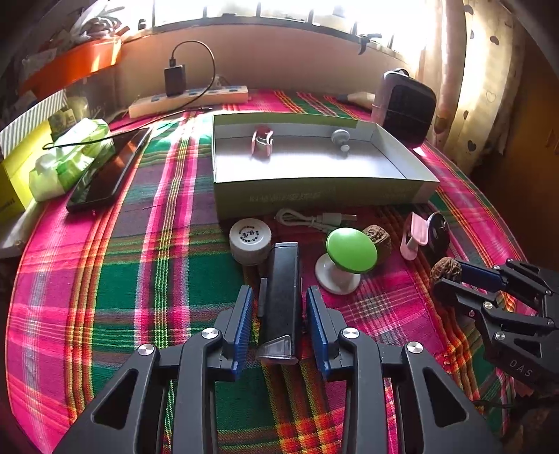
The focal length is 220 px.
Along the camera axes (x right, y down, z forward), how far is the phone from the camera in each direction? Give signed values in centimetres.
(-21.0, -6.7, 18.4)
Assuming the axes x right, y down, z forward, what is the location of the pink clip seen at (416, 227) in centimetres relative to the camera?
(11.6, -0.8, 15.6)
